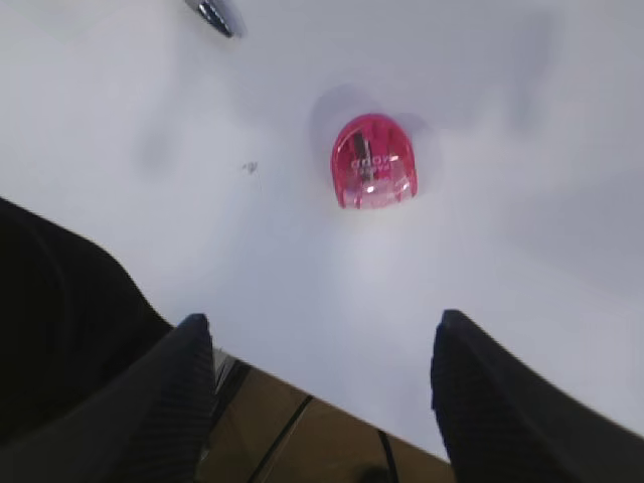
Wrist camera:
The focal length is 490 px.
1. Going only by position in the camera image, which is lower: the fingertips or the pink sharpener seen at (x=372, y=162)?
the fingertips
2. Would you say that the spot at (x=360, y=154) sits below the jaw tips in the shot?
no
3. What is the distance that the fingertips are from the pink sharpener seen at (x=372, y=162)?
0.11 meters
